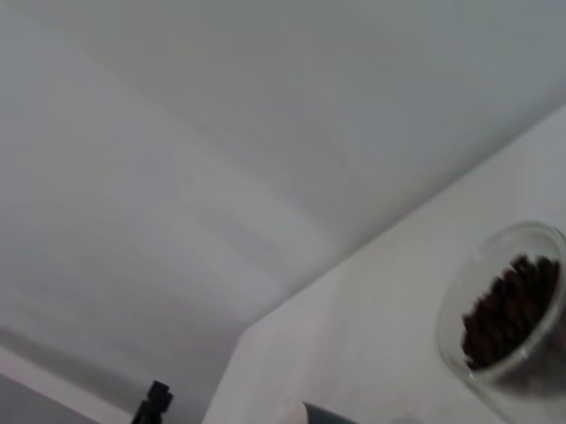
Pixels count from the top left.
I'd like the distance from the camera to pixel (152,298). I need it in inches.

38.8 in

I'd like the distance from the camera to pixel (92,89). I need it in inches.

24.9 in

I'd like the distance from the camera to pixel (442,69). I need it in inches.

19.3 in

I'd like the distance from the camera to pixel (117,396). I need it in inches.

58.2 in

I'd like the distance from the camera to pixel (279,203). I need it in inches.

27.4 in

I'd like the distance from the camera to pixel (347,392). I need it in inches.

20.4 in

